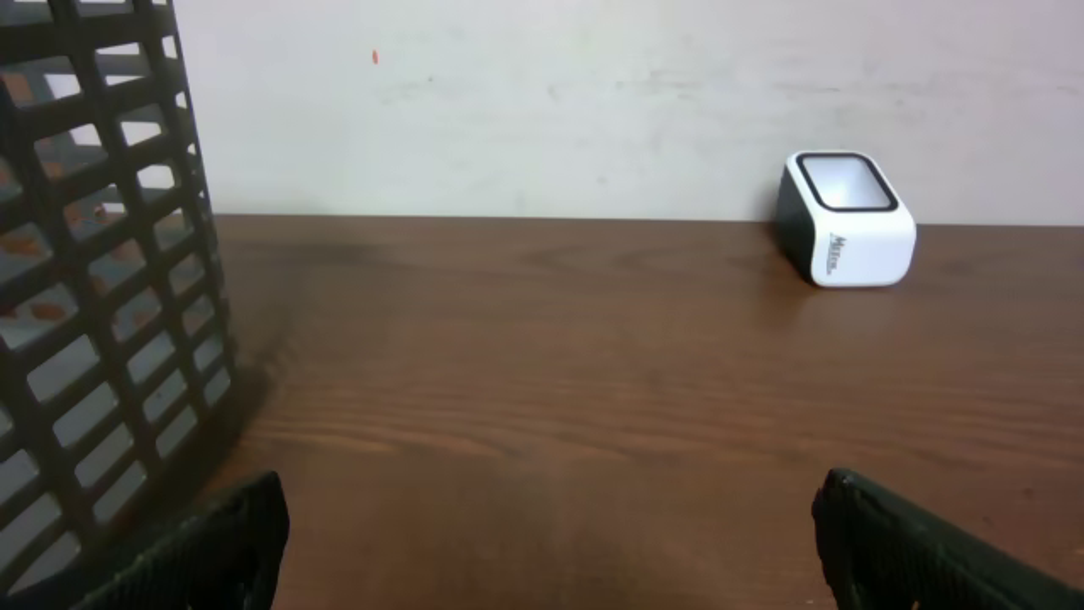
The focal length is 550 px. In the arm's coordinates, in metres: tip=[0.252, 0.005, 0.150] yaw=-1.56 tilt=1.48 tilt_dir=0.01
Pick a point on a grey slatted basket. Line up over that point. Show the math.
Grey slatted basket: at (119, 371)
Where the gripper would land: below the picture
Gap right in the picture ≈ -0.173 m
Gap up in the picture ≈ 0.114 m
Picture right, in the arm's axes = (cos(yaw), sin(yaw)) = (cos(-1.56), sin(-1.56)) = (0.011, -1.000)
Picture up, in the arm's axes = (-sin(yaw), cos(yaw)) = (1.000, 0.011)
Move = gap right · picture right + gap up · picture up = -0.173 · (0.011, -1.000) + 0.114 · (1.000, 0.011) = (0.112, 0.174) m
New position = tip + move = (0.252, 0.005) + (0.112, 0.174) = (0.364, 0.179) m
Length of the move = √(0.112² + 0.174²) = 0.207 m
Lined up already (within 0.02 m)? 0.207 ≥ 0.02, so no
